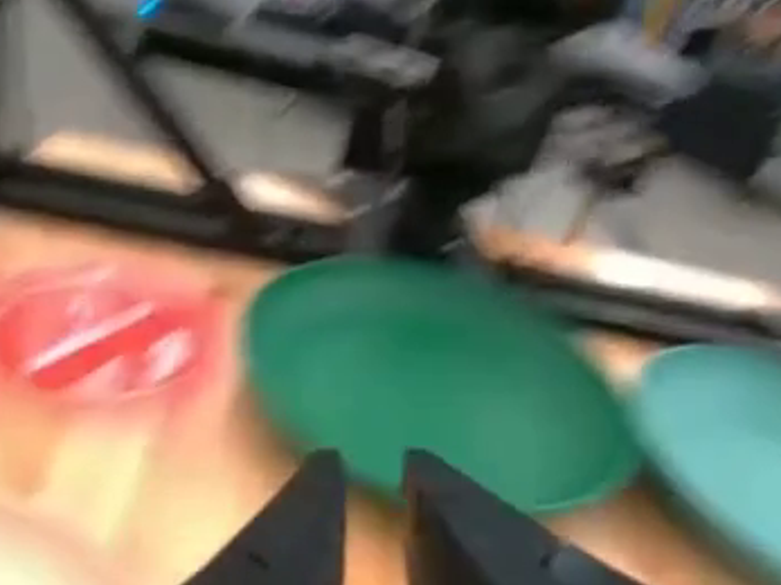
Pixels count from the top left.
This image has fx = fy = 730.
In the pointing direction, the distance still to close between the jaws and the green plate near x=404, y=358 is three hundred seventy-five millimetres.
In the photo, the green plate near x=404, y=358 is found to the right of the gripper.
